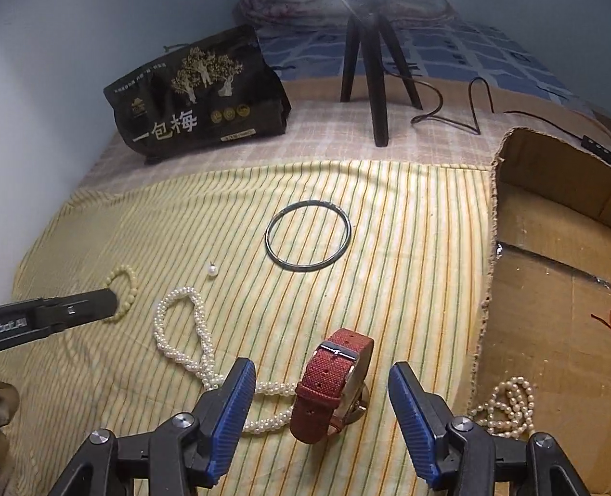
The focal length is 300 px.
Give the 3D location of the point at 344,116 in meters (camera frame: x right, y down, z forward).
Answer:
(0.048, -0.173, 0.358)

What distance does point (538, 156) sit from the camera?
191mm

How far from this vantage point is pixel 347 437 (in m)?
0.144

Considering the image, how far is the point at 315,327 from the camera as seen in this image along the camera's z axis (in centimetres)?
19.1

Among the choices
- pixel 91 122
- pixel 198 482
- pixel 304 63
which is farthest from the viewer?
pixel 304 63

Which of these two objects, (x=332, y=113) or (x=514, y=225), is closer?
(x=514, y=225)

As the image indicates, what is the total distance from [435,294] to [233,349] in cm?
14.4

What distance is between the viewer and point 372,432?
143 millimetres

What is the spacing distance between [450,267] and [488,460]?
16.5 centimetres

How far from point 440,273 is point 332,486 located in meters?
0.158

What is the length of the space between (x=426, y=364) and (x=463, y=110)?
0.342 meters

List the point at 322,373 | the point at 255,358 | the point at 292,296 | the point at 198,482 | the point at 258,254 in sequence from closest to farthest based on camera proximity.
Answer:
the point at 198,482 → the point at 322,373 → the point at 255,358 → the point at 292,296 → the point at 258,254

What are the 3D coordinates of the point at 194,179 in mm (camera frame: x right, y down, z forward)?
(-131, -84, 328)

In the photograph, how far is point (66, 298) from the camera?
13.4 cm

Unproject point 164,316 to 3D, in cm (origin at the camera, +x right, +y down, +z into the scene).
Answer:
(-11.9, 5.4, 22.4)

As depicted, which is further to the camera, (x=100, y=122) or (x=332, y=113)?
(x=100, y=122)

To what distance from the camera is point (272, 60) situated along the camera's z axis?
64.7 centimetres

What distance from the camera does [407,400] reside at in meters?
0.084

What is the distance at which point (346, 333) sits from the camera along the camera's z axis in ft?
0.481

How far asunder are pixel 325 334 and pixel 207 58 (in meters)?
0.325

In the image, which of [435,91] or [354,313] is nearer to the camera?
[354,313]

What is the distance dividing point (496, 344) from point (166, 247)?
0.292 meters

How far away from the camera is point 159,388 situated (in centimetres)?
18.6
